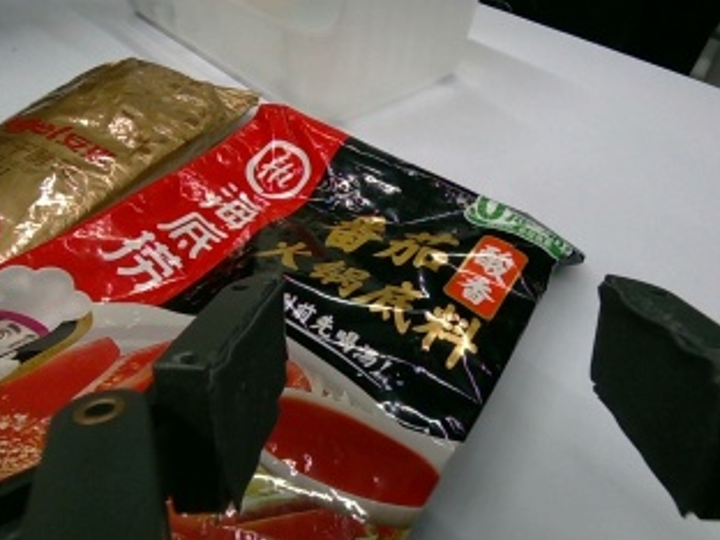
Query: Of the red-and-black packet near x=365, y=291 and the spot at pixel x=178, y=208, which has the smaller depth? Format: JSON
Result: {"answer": "red-and-black packet near x=365, y=291"}
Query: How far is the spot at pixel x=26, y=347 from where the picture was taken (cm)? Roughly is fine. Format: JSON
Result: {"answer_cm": 14}
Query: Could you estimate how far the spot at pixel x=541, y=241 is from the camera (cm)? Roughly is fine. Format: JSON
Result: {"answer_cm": 17}
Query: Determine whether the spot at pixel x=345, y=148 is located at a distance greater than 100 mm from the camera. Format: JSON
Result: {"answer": true}
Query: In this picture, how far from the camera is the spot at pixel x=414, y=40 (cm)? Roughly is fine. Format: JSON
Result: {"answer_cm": 27}
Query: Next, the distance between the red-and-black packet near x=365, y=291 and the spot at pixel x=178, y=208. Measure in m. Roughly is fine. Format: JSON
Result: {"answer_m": 0.08}
